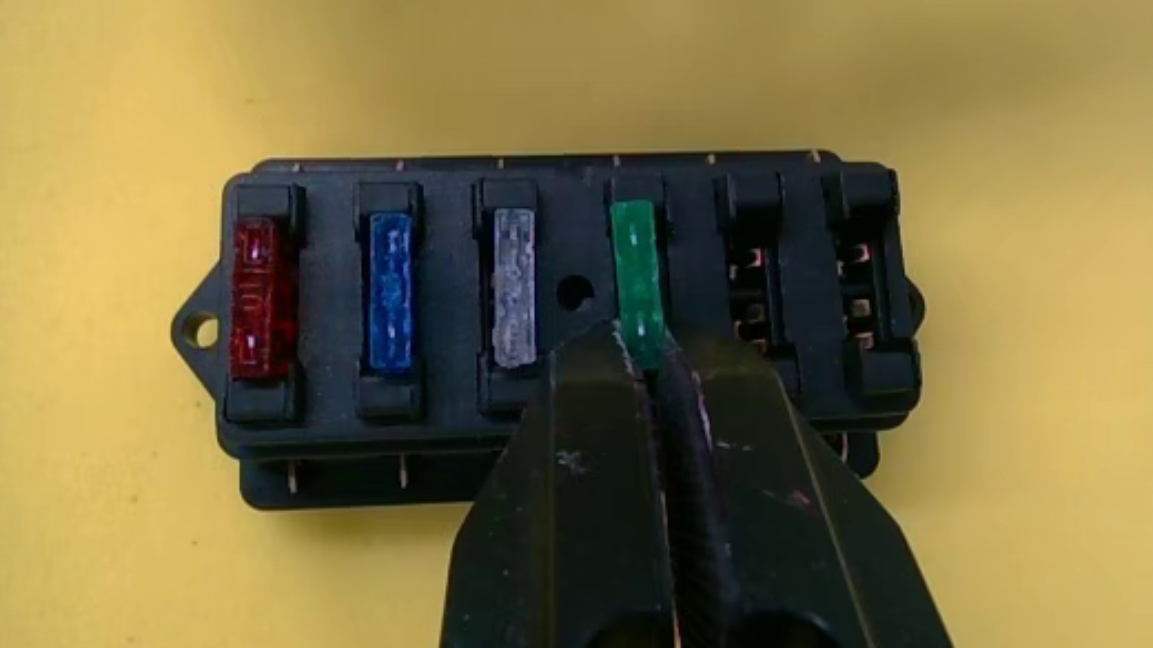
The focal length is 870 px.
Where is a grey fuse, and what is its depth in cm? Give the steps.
Pixel: (513, 289)
Edge pixels: (514, 209), (514, 367)
Size in pixels = 367 - 209 = 158 px
Physical size ≈ 1.9 cm
Distance from the camera = focal length * physical size / size in pixels = 870 * 1.9 / 158 = 10.5 cm
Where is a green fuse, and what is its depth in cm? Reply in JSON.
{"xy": [635, 256], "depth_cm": 10.6}
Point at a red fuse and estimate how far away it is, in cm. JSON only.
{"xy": [258, 298], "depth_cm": 10.2}
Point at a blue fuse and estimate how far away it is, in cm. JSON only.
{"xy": [389, 298], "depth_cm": 10.3}
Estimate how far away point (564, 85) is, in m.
0.14
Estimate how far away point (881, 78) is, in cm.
14.9
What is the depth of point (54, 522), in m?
0.12
